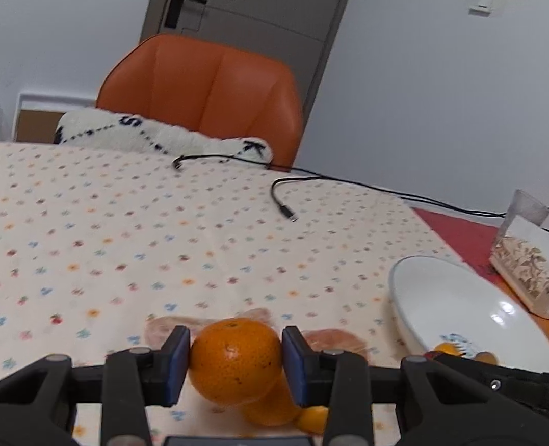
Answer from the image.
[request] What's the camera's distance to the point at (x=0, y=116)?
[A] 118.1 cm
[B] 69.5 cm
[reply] A
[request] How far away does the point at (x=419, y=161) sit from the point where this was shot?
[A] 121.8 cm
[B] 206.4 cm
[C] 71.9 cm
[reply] A
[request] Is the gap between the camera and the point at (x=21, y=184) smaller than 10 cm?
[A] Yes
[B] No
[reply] B
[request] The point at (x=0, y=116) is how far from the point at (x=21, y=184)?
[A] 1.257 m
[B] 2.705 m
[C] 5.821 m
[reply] A
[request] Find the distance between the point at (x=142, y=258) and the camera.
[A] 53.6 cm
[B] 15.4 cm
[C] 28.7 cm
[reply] C
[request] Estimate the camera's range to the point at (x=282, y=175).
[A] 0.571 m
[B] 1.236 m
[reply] A
